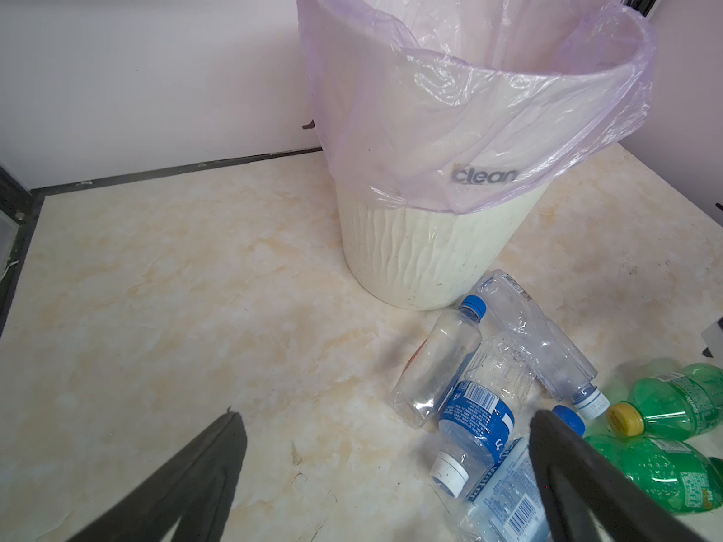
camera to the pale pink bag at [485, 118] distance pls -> 16.8 centimetres.
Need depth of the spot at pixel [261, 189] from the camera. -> 52.2 centimetres.
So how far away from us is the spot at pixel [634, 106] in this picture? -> 20.1 centimetres.
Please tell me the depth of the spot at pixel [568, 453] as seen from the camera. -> 7.7 centimetres.
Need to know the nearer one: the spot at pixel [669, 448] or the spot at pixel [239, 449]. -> The spot at pixel [239, 449].
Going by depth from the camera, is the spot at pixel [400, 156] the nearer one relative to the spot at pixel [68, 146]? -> Yes.
